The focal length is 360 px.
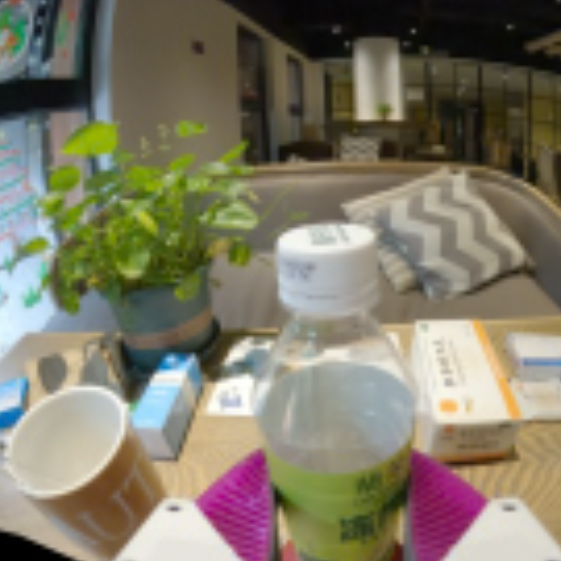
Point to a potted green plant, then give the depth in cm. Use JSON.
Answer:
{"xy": [135, 230], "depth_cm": 33.5}

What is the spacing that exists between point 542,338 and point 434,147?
496.9cm

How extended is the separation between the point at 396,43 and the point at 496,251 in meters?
4.55

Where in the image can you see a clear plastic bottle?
(342, 430)

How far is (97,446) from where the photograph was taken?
7.87 inches

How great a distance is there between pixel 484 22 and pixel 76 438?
232.33 inches

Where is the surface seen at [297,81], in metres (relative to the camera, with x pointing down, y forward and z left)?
(-3.205, 5.199, -0.138)

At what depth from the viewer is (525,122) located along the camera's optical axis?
4.68 metres

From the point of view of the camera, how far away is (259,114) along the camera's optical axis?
4.11 meters

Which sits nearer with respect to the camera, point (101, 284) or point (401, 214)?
point (101, 284)

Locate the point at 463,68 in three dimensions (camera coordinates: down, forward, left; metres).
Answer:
(-3.630, 4.691, -2.812)

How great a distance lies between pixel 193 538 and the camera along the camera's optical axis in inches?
3.08

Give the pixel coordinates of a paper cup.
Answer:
(81, 471)

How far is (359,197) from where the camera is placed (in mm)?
1300

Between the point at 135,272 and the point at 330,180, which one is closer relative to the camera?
the point at 135,272

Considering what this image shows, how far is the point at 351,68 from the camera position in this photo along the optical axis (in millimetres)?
5240

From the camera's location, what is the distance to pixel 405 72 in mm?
5008

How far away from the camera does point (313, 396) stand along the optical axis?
0.304ft

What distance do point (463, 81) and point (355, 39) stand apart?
6.734 ft

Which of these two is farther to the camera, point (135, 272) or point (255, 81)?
point (255, 81)
